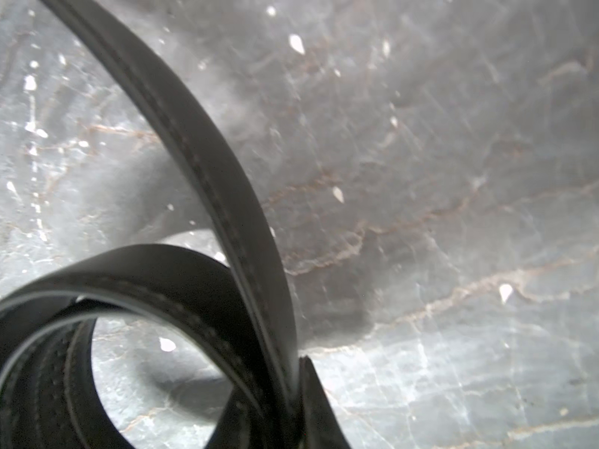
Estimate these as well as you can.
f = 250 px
dist the surface at x=336, y=425 to the surface at x=36, y=56: 0.173 m.
camera proximity the surface at x=539, y=433 vs the surface at x=36, y=56: The surface at x=36, y=56.
closer one (the surface at x=394, y=36, the surface at x=336, y=425): The surface at x=336, y=425.
the surface at x=345, y=370 range from camera: 0.123 m.
estimated 3D distance, the surface at x=465, y=409 to the surface at x=345, y=370: 0.058 m.
camera-to-surface at x=465, y=409 distance: 0.124 m.
depth at the surface at x=338, y=270: 0.114 m.
